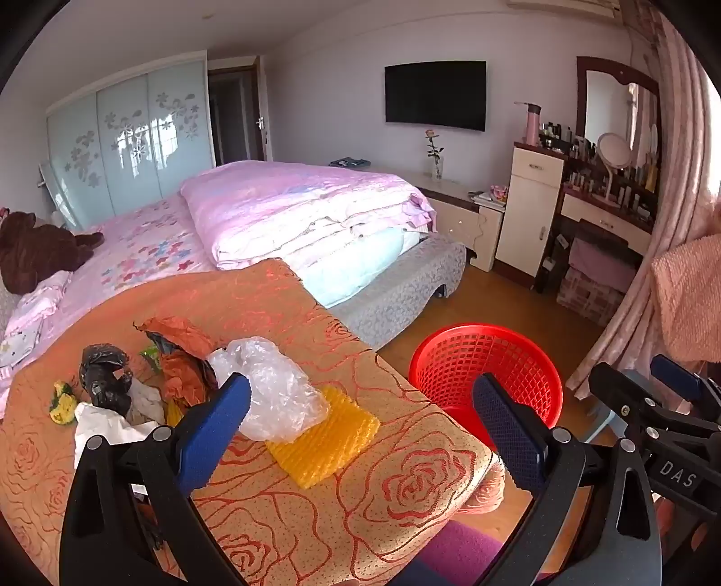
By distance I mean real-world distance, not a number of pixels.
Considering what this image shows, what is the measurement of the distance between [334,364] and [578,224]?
1452 mm

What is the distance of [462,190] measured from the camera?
1.655 meters

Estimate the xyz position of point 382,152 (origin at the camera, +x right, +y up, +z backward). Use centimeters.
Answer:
(19.8, 134.3, -226.9)

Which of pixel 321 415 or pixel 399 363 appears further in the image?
pixel 399 363

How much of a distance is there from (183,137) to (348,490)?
150.30 inches

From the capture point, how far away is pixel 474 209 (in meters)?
1.468

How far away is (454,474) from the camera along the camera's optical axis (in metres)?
0.174

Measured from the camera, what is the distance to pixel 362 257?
0.922m

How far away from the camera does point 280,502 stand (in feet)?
0.515

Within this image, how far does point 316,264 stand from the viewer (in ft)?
2.693

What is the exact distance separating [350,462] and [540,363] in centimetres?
29.3

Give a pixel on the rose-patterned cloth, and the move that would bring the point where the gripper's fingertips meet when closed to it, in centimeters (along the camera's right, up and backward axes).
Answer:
[280,492], offset (-5.9, -10.7, -3.4)

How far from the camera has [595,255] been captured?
3.510 ft

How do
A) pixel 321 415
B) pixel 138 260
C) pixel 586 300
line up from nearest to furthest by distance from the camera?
pixel 321 415, pixel 138 260, pixel 586 300

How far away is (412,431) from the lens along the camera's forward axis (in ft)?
0.688

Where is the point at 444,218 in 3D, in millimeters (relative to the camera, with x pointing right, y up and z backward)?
(528, 517, -1643)

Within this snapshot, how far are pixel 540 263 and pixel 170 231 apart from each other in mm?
1880

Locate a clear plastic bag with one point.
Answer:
(271, 388)

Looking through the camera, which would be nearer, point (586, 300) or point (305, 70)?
point (586, 300)
